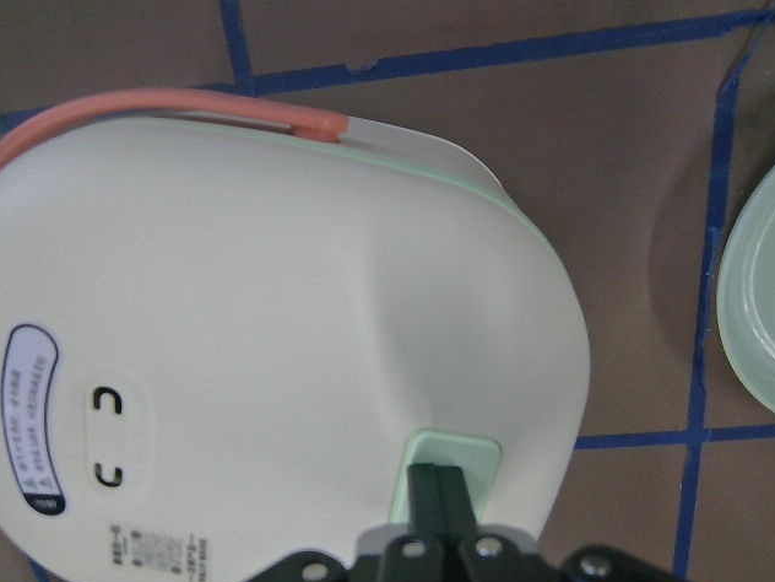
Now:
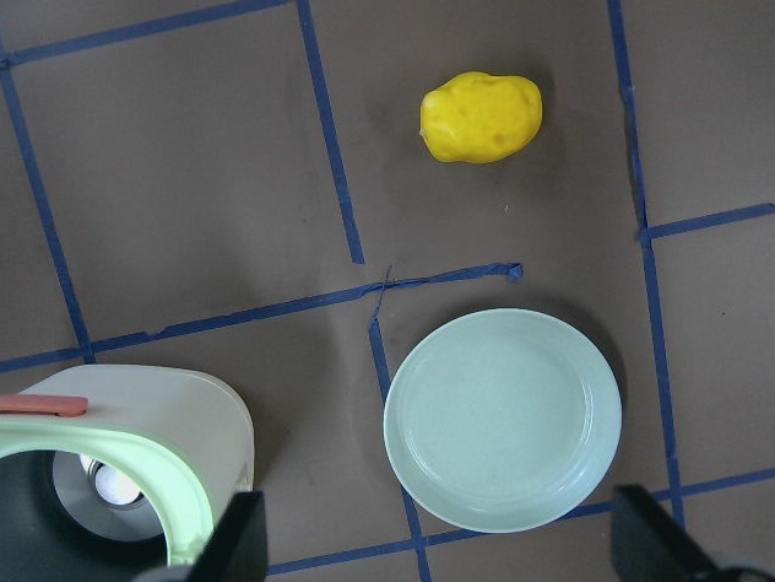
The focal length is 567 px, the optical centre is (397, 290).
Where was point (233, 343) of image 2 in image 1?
[487, 98]
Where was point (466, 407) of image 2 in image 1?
out of view
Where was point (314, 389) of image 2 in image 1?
[602, 191]
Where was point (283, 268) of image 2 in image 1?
out of view
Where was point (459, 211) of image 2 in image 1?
out of view
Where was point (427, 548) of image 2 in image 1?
[705, 444]
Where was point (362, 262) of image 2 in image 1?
out of view
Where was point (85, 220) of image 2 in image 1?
out of view
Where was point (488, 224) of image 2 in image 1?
out of view
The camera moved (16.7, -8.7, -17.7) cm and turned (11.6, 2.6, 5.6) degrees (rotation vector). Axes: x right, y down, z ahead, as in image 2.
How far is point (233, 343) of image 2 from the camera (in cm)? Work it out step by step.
Match in image 1: (487, 98)
Lens distortion: small
With the camera's turn undone = (487, 98) rotated by (-11.6, -2.6, -5.6) degrees = (444, 214)
Shift in x = 444 - 233 = 211 px
Pixels from centre = 444 - 397 = 47 px
Depth = (focal length * move right - pixels from centre * move ahead) / shift = (567 * 16.7 - 47 * (-17.7)) / 211 = (9468.9 - (-831.9)) / 211 = 10300.8 / 211 = 48.8 cm
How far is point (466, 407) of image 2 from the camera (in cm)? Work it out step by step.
Match in image 1: out of view, so can't triangulate
Estimated depth ~ 49.0 cm
